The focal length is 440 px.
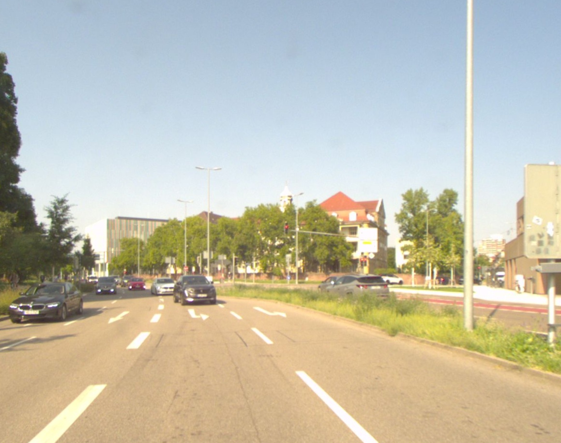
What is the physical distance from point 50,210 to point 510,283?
4123 centimetres

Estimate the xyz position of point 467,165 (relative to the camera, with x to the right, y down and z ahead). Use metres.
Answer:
(3.96, -1.15, 10.50)

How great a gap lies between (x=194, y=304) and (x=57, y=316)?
9.43m

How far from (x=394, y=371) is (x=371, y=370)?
0.37 m

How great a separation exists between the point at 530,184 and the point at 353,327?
6555 millimetres

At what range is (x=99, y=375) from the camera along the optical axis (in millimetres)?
7046

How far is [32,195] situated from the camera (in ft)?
100

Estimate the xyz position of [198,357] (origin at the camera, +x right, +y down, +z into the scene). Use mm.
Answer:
(-1723, 2787, 8588)

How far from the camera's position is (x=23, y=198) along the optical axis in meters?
29.2

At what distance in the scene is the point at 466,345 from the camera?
27.1 feet

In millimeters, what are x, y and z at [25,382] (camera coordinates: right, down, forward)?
(-4213, 2629, 6483)

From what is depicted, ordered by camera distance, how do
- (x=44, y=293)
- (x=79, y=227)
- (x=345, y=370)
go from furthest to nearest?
(x=79, y=227) → (x=44, y=293) → (x=345, y=370)

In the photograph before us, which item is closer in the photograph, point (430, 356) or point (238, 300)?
point (430, 356)

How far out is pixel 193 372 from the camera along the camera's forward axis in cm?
722

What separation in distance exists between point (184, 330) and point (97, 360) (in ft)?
15.8

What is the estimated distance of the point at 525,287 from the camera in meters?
33.5

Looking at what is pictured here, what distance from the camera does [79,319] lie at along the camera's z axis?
16.8 m

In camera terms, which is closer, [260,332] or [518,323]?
[260,332]

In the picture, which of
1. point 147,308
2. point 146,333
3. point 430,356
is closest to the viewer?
point 430,356

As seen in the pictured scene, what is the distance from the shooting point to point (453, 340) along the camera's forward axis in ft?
28.4

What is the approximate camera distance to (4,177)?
25.3 metres

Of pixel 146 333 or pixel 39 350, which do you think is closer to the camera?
pixel 39 350

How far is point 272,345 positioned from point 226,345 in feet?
3.61
